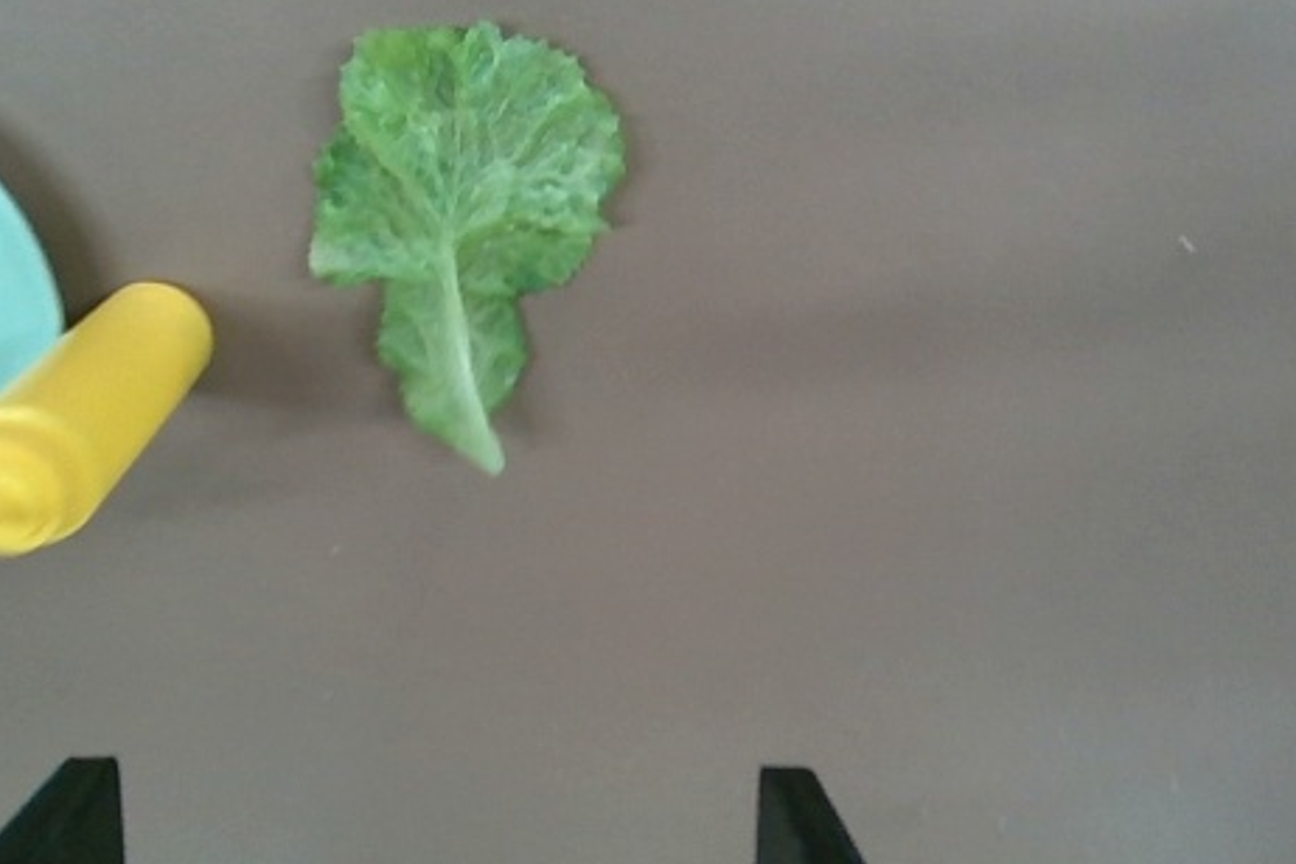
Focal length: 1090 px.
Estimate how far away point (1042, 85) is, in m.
0.409
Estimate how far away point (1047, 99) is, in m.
0.410
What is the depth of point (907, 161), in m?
0.422
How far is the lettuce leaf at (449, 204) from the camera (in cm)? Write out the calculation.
Actual size ≈ 13.7 cm
Edges: (383, 361), (522, 36)
Apparent size = √((522 − 383)² + (361 − 36)²) = 353 px
Distance = focal length × actual size / apparent size = 1090 × 13.7 / 353 = 42.3 cm
